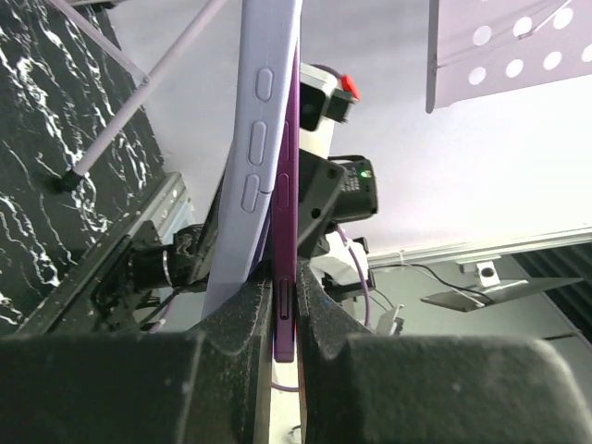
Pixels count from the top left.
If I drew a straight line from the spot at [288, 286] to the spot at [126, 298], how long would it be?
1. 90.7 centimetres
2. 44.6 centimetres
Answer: 2
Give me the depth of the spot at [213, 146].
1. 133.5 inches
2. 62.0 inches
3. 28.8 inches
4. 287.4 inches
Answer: 3
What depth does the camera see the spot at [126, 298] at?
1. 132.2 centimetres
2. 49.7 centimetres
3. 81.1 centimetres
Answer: 2
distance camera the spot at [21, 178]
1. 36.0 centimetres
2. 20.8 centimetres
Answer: 1
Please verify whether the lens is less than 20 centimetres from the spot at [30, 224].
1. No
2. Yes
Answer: 1
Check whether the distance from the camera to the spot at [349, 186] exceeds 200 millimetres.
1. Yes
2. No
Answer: 1
